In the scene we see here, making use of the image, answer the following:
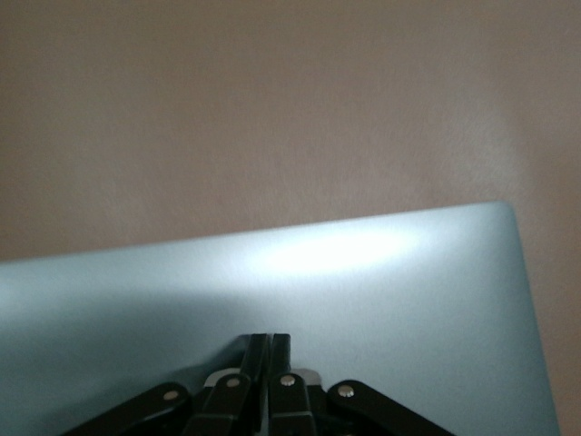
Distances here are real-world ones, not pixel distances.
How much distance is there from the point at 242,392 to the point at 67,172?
0.133m

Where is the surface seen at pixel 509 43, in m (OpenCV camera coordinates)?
(0.147, -0.121, 0.236)

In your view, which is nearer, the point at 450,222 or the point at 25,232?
the point at 25,232

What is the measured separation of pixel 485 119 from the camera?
22.3 centimetres

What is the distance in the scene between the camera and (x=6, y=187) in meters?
0.161

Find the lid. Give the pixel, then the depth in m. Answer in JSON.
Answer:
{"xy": [381, 291], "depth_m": 0.188}

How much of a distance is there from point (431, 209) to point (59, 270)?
0.633 ft

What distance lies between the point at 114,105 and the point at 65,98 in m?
0.023

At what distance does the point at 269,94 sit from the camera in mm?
195

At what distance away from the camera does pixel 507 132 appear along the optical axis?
225mm

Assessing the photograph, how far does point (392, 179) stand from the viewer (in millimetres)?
203

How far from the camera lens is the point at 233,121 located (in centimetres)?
18.8

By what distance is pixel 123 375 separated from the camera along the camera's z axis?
15.7 centimetres

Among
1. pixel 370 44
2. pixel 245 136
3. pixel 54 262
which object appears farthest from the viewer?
pixel 370 44

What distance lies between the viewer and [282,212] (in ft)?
0.614

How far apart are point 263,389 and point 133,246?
0.295 ft

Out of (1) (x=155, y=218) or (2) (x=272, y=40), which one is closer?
(1) (x=155, y=218)

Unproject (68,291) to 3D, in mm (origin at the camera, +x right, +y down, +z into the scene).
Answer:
(-101, 31, 157)
